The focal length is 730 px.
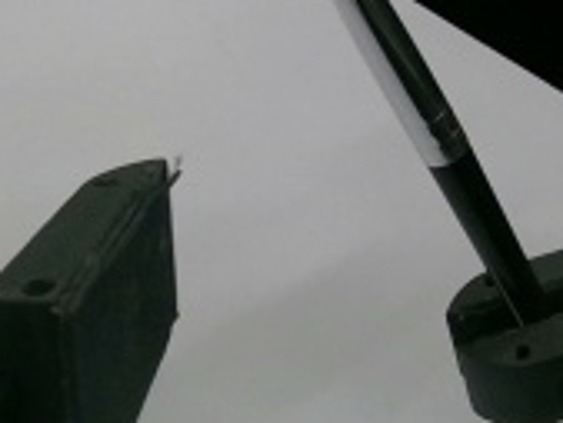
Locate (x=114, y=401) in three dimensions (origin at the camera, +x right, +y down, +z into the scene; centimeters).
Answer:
(-1.8, 2.0, 8.0)

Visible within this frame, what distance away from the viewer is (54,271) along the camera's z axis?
0.072 m

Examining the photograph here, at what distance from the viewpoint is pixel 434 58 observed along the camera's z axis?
0.472 m

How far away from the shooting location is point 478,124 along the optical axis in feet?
1.375

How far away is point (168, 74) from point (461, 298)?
26.2cm

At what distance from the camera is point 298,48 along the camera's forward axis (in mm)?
432

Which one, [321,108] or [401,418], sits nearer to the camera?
[401,418]

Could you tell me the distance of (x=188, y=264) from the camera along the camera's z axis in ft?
0.917

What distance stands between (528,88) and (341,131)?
0.176 meters

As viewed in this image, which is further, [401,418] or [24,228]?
[24,228]

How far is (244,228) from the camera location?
302 millimetres

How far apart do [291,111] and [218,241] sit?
11.1 centimetres

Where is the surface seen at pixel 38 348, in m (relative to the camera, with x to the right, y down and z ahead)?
(-0.022, 0.012, 0.068)

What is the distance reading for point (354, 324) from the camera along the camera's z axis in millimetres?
277

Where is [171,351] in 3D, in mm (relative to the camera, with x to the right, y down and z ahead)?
(-36, 46, 248)

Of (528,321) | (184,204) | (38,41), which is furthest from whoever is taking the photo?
(38,41)

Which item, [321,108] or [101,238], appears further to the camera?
[321,108]

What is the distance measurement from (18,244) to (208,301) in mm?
71

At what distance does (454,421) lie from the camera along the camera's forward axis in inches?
10.03

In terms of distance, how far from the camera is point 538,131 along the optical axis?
0.431 metres

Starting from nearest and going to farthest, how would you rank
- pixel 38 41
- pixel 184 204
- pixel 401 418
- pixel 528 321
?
pixel 528 321, pixel 401 418, pixel 184 204, pixel 38 41

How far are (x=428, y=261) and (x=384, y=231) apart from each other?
2.3 cm

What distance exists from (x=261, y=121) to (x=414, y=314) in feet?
0.428
